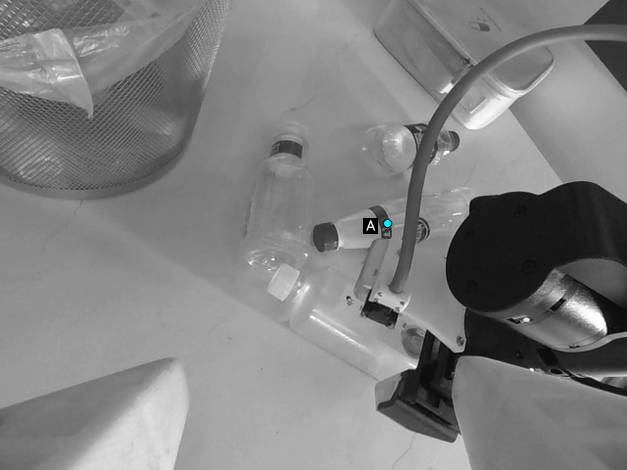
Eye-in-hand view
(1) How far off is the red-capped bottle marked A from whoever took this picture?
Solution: 40.5 centimeters
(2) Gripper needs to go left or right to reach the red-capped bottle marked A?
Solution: right
